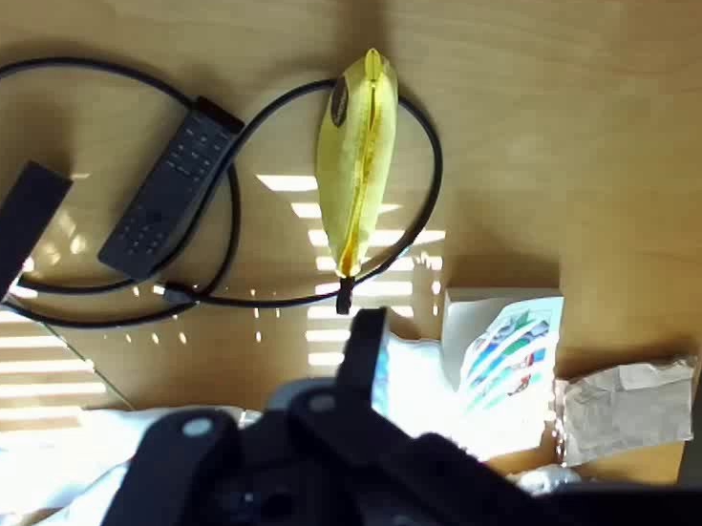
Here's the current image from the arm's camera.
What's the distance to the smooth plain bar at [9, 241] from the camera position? approximately 645 mm
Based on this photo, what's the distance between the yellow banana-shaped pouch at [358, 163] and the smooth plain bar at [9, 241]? approximately 305 mm
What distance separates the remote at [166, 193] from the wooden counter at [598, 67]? approximately 418 mm
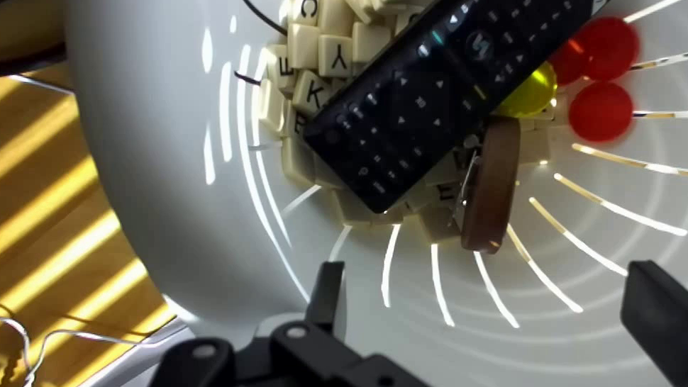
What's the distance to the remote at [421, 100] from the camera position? approximately 234 mm
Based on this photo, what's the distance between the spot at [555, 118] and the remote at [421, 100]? approximately 90 mm
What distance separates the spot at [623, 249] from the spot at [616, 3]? approximately 124 mm
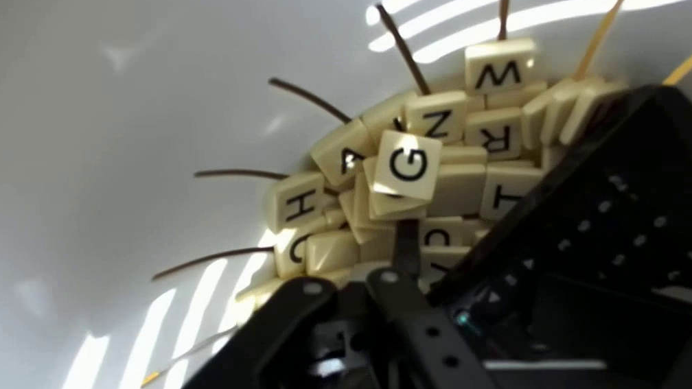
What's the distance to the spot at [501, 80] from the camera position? approximately 146 mm
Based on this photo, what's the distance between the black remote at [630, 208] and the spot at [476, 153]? approximately 45 mm
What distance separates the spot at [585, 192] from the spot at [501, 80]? approximately 41 mm
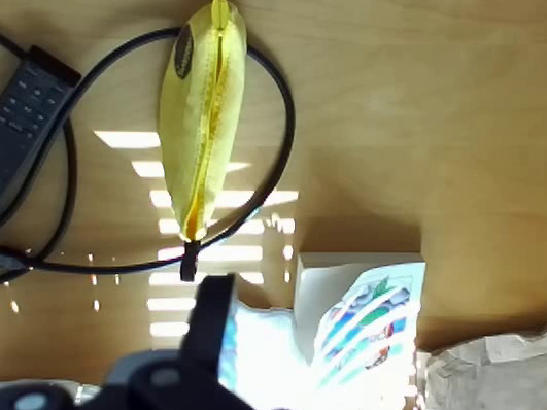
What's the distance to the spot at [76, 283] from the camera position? approximately 720 mm
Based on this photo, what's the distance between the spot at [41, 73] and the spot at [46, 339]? approximately 270 mm
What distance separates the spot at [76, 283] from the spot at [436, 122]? approximately 372 mm
